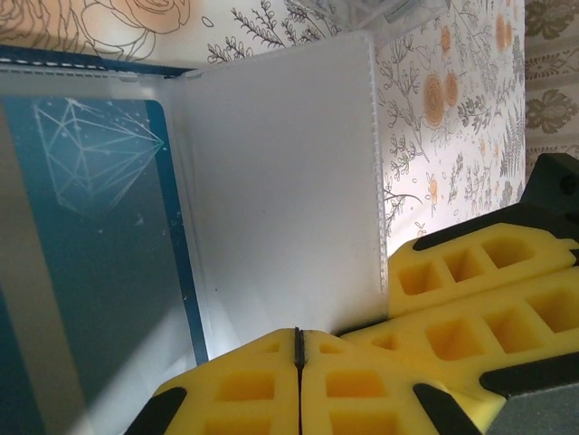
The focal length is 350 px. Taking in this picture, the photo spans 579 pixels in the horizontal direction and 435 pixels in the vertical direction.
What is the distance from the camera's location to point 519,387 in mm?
67

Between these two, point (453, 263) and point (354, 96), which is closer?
point (354, 96)

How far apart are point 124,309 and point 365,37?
93 millimetres

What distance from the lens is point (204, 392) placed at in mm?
61

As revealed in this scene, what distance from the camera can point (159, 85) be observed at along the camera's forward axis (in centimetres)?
10.7

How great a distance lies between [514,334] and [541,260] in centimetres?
2.1

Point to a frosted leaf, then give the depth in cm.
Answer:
(281,181), 8.9 cm

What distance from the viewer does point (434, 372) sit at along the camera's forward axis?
7.5cm

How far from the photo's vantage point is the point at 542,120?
56.2 centimetres

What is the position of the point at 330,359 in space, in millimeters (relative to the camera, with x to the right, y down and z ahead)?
(8, 29, 73)

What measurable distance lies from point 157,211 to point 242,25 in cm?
7.8

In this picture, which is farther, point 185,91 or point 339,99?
point 185,91

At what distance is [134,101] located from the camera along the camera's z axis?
0.101 meters

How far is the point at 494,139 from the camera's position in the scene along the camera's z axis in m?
0.398

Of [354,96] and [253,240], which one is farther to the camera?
[253,240]

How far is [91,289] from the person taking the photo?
0.093 meters

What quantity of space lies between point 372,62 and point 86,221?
80 mm

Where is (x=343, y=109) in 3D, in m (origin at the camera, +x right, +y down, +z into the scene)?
(0.011, -0.024, 0.078)
